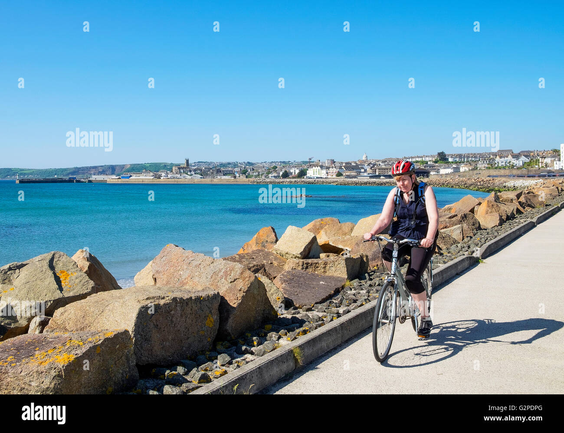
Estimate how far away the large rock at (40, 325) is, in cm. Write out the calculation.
Opposite edges: (27, 332), (50, 317)
Real size ≈ 30.8 cm
Size in pixels = sqrt((50 - 27)^2 + (332 - 317)^2) = 27 px
Focal length ≈ 460 px
Depth = focal length * real size / size in pixels = 460 * 30.8 / 27 = 524.7 cm
